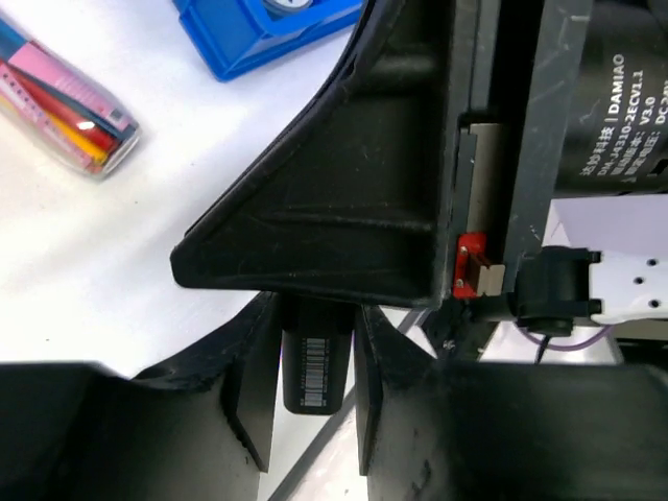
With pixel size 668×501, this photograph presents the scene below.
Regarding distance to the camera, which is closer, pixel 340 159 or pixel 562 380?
pixel 562 380

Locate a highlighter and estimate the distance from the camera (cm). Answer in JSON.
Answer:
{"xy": [314, 370], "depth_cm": 14.8}

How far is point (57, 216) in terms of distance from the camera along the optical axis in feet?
0.818

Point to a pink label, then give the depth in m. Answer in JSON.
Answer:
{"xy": [84, 94], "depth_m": 0.227}

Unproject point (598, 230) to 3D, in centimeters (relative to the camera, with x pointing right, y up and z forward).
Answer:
(43.5, 4.0, 66.7)

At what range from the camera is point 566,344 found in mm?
638

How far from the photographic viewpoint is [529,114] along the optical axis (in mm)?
91

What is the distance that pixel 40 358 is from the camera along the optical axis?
0.775ft

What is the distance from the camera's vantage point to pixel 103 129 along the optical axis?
0.234m

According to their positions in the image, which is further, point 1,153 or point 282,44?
point 282,44

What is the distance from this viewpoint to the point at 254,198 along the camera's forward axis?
0.114 m

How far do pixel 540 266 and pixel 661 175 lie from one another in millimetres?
306

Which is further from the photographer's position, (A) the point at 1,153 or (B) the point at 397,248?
(A) the point at 1,153

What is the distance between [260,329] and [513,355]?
539 millimetres

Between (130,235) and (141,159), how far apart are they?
0.179 feet

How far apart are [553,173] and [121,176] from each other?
266 mm

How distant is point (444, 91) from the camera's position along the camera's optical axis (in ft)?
0.308

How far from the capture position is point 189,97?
0.311m

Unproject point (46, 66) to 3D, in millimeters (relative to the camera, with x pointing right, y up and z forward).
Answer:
(-155, 101, 218)
